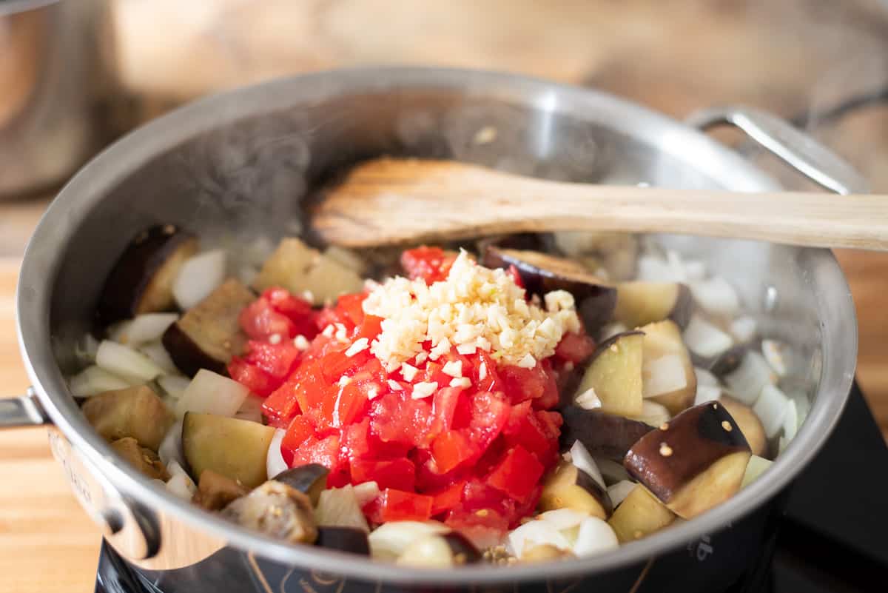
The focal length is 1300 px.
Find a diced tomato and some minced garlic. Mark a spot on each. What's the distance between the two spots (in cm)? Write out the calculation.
Diced tomato: at (385, 473), depth: about 34.9 cm
Minced garlic: at (468, 317), depth: about 36.3 cm
Gap across the image: about 4.7 cm
Depth gap = 36.3 - 34.9 = 1.4 cm
Distance = sqrt(gap across the image^2 + depth gap^2) = sqrt(4.7^2 + 1.4^2) = 4.9 cm
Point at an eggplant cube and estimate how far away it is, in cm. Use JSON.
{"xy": [692, 460], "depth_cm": 34.1}
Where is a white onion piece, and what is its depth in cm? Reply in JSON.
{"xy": [399, 536], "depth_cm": 32.8}
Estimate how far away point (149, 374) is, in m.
0.399
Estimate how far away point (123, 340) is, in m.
0.410
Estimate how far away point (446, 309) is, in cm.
36.4
